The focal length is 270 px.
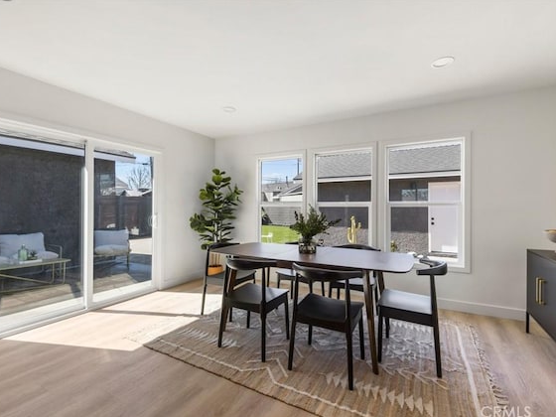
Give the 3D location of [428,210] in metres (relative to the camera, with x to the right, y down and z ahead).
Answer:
(1.99, 0.03, 3.48)

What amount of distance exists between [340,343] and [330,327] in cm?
69

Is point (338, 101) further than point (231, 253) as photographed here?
Yes

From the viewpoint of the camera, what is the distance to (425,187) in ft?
11.4

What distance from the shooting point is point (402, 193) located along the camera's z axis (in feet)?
11.9

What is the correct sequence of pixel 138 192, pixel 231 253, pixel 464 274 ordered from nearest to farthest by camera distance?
pixel 231 253
pixel 464 274
pixel 138 192

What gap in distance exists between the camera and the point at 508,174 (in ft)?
9.75

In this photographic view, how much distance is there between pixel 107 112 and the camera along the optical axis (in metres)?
3.51

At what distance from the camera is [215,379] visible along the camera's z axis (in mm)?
2012

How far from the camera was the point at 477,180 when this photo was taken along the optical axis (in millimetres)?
3124

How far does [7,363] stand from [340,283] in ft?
9.50

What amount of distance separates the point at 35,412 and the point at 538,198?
470 centimetres

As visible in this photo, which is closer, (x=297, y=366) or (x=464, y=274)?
(x=297, y=366)

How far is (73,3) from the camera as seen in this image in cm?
180

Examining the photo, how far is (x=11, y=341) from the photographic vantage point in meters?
2.63

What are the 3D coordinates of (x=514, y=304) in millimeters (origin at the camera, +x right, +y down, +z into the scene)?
(2692, 1088, 2966)

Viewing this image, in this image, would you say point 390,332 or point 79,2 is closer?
point 79,2

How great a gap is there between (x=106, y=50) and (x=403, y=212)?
3679 mm

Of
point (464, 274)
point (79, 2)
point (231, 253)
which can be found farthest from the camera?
point (464, 274)

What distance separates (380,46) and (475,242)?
98.3 inches

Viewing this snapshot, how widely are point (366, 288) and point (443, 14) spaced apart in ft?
6.48

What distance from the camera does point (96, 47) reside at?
2.27 meters

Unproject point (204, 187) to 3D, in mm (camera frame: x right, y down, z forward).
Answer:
(-1351, -392, 5013)
